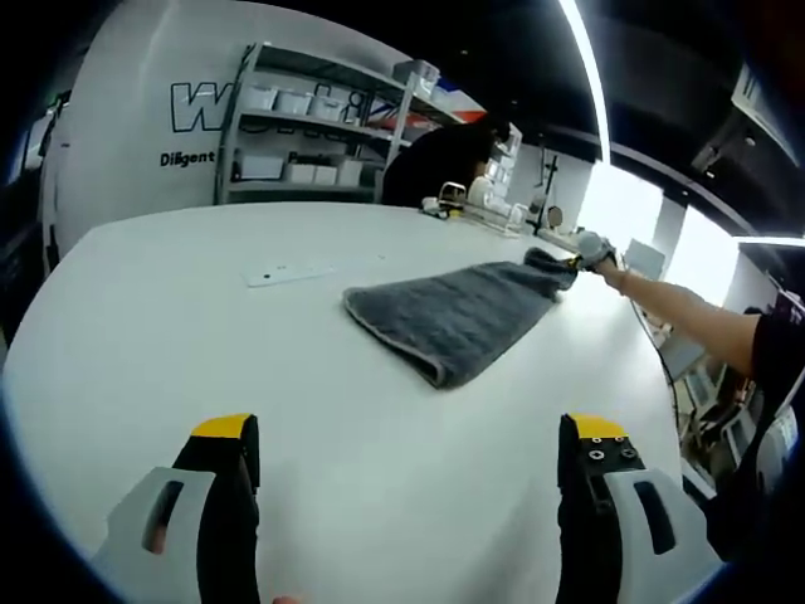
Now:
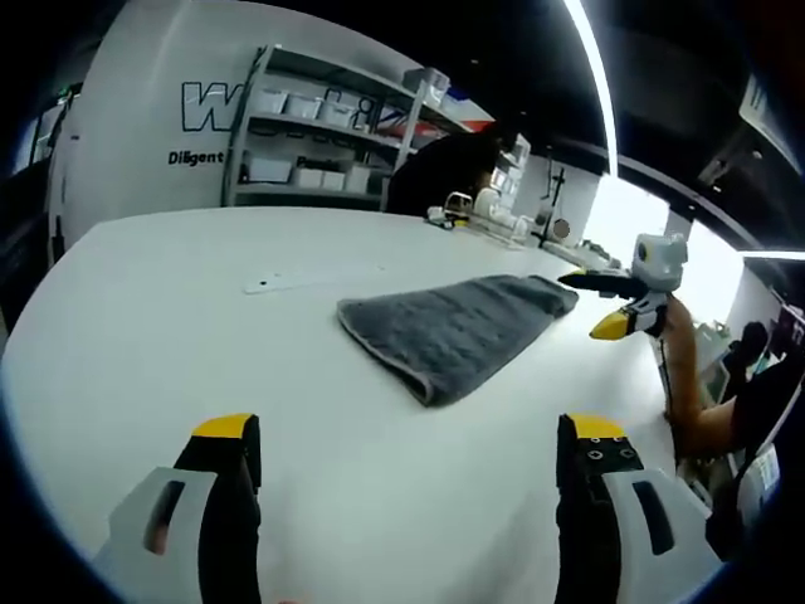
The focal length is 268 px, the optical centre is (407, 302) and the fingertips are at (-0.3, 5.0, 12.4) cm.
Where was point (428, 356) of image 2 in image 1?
[436, 340]
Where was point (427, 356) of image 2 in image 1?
[434, 340]
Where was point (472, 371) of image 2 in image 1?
[478, 353]
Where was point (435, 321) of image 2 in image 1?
[439, 307]
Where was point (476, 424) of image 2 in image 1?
[485, 405]
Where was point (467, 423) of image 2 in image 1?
[473, 407]
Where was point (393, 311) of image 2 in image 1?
[397, 298]
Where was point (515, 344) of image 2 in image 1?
[516, 327]
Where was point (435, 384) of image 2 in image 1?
[446, 366]
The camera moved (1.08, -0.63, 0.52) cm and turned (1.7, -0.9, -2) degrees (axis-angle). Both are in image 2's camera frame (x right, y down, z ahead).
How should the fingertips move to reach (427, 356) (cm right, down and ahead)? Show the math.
In image 1: (434, 340)
Lens distortion: small
With the camera's turn undone = (434, 340) rotated by (-1.7, 0.9, 2) degrees = (437, 349)
Disparity in x = 437 - 427 = 10 px
Pixels from centre = 437 - 407 = 30 px
Depth = (focal length * move right - pixels from centre * move ahead) / disparity = (268 * 1.08 - 30 * 0.52) / 10 = (289.44 - 15.6) / 10 = 273.84 / 10 = 27.4 cm
Right of the camera = (x - centre x) * depth / focal length = (427 - 407) * 27.4 / 268 = 2.0 cm
Down from the camera = (y - centre y) * depth / focal length = (356 - 302) * 27.4 / 268 = 5.5 cm
Offset = (right, down, depth) - fingertips = (2.0, 5.5, 27.4) - (-0.3, 5.0, 12.4) = (2.3, 0.5, 15.0) cm
Would the fingertips close on that exact spot? no
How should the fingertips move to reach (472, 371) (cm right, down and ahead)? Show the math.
In image 1: (478, 353)
Lens distortion: small
With the camera's turn undone = (478, 353) rotated by (-1.7, 0.9, 2) degrees = (481, 364)
Disparity in x = 481 - 472 = 9 px, too small to triangulate
Depth by eye: about 26.7 cm
Right of the camera: about 6.8 cm
Down from the camera: about 7.2 cm
Offset = (right, down, depth) - fingertips = (6.8, 7.2, 26.7) - (-0.3, 5.0, 12.4) = (7.1, 2.2, 14.3) cm
Would the fingertips close on that exact spot? no
